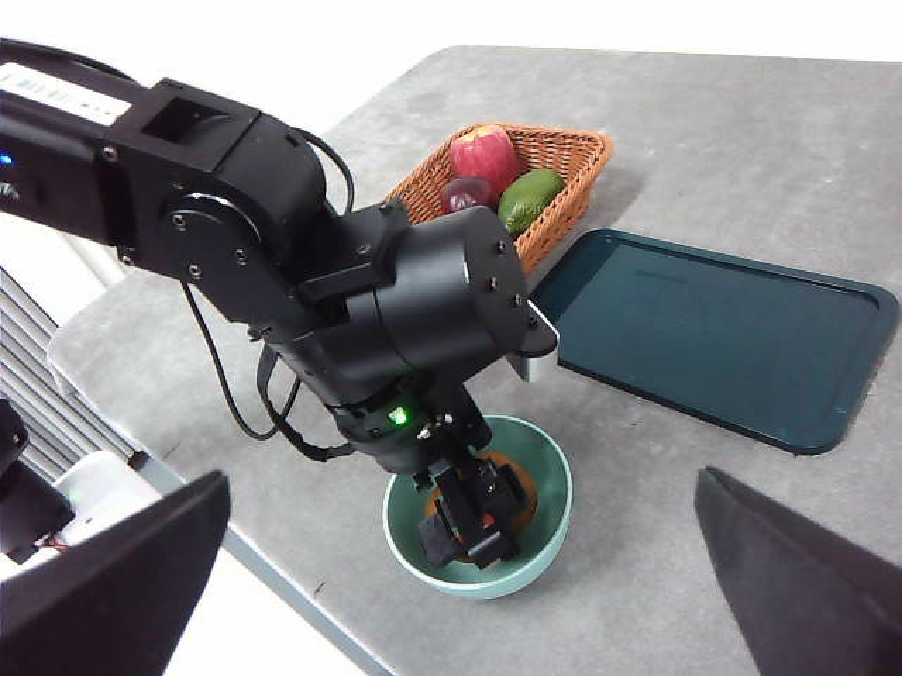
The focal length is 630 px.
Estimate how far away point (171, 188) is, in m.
0.225
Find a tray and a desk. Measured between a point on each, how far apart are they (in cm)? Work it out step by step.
Tray: at (719, 338), depth ≈ 48.8 cm
Desk: at (789, 154), depth ≈ 62.5 cm
Difference in the image plane ≈ 21.9 cm
Depth difference = 62.5 − 48.8 = 13.7 cm
Straight-line distance = √(difference in the image plane² + depth difference²) = √(21.9² + 13.7²) = 25.8 cm
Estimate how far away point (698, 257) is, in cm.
55.2
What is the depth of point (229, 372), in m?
0.625
